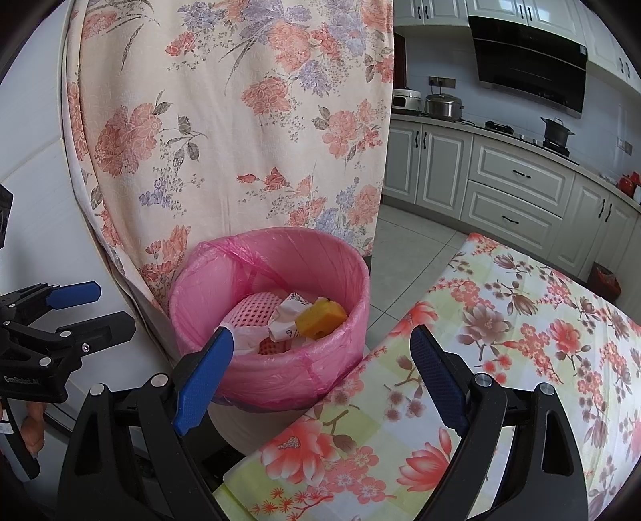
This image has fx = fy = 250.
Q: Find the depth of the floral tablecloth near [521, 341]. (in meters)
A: 0.249
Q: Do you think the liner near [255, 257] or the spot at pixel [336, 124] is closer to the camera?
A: liner near [255, 257]
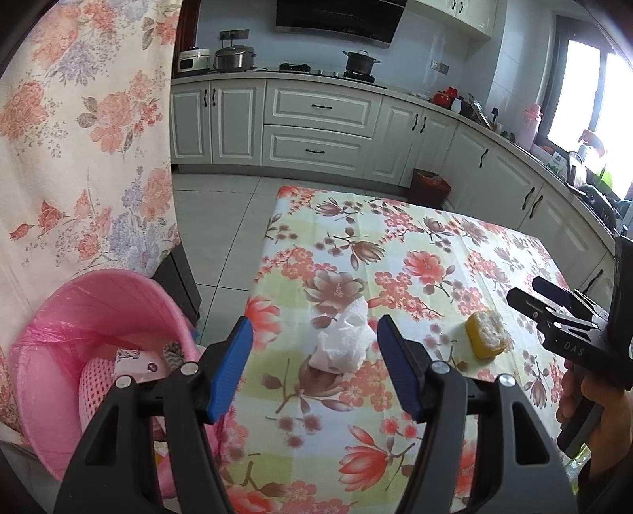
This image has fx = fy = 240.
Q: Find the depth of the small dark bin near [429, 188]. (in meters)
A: 1.461
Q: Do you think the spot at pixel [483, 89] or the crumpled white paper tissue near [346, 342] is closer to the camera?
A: crumpled white paper tissue near [346, 342]
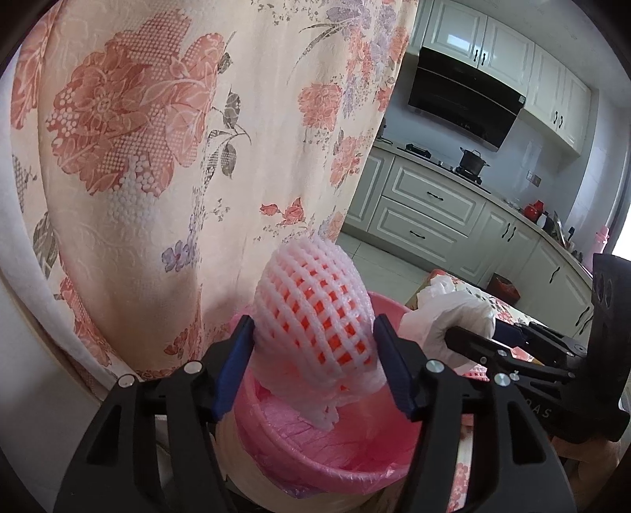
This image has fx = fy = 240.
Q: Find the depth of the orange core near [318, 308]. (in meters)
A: 0.109
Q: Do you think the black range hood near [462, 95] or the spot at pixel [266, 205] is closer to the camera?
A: spot at pixel [266, 205]
